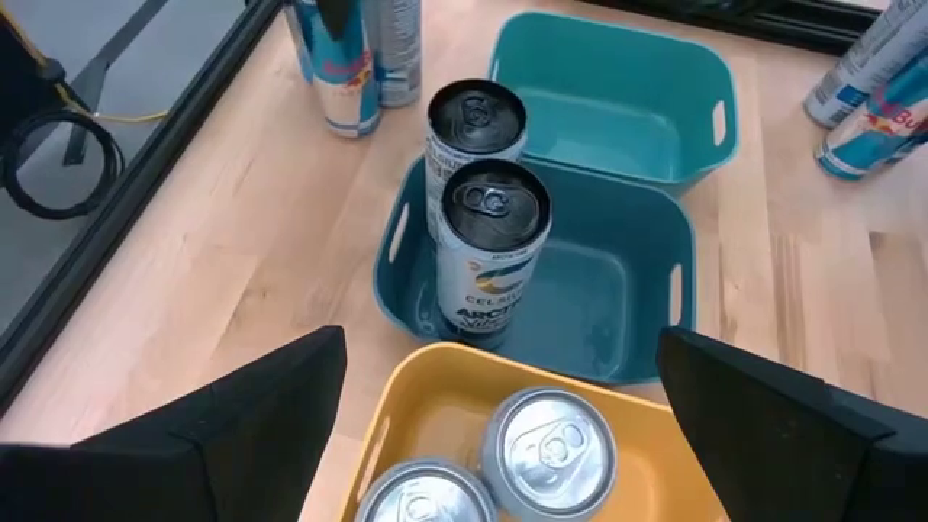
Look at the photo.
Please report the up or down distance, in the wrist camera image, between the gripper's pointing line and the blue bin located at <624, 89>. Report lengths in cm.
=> Looking through the wrist camera, the vertical separation between the gripper's forward line and the blue bin located at <624, 89> is 6.2 cm up.
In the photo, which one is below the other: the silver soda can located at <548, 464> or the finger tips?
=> In the photo, the silver soda can located at <548, 464> is below the finger tips.
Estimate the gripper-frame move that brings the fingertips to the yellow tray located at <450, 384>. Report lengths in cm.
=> The end effector reaches the yellow tray located at <450, 384> with its fingertips after moving 2.3 cm left, 12.7 cm down and 17.2 cm forward.
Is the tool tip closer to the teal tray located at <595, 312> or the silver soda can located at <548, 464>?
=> Of the teal tray located at <595, 312> and the silver soda can located at <548, 464>, the manipulator's fingertips sit nearer to the silver soda can.
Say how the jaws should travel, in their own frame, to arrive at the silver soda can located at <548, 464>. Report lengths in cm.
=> The fingertips will meet the silver soda can located at <548, 464> after a gripper-frame move of 2.5 cm right, 9.8 cm down and 6.8 cm forward.
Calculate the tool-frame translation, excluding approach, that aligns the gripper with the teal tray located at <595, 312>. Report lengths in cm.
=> To line the gripper up with the teal tray located at <595, 312> in its own frame, it should move 9.0 cm right and 10.8 cm down.
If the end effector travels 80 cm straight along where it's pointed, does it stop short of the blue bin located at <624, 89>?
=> No.
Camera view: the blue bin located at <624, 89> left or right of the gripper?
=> The lateral correction needed for the blue bin located at <624, 89> is to the right.
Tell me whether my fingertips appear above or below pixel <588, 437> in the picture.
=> The fingertips appear above pixel <588, 437> in the picture.
